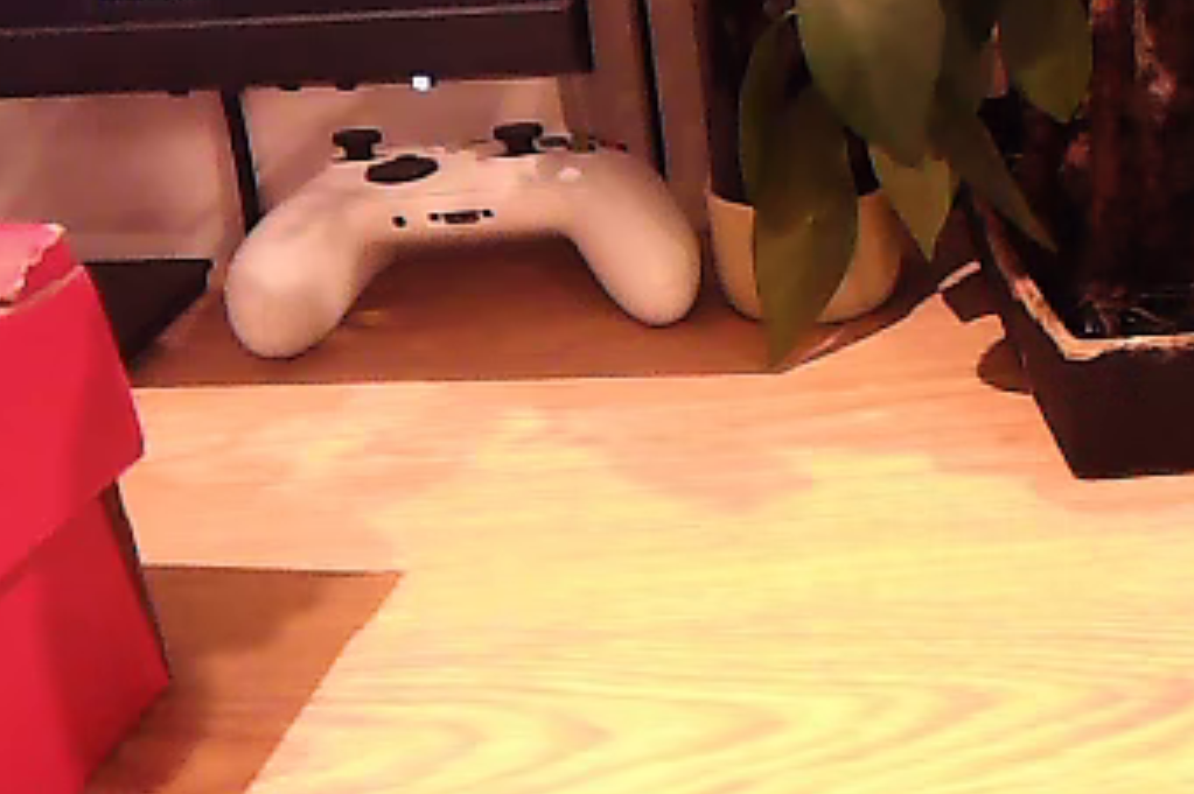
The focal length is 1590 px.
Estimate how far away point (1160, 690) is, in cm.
36.3
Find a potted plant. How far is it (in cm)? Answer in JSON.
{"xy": [1087, 5], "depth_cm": 43.2}
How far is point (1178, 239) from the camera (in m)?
0.49
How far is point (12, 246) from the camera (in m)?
0.32
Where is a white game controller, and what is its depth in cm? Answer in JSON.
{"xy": [372, 208], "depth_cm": 54.9}
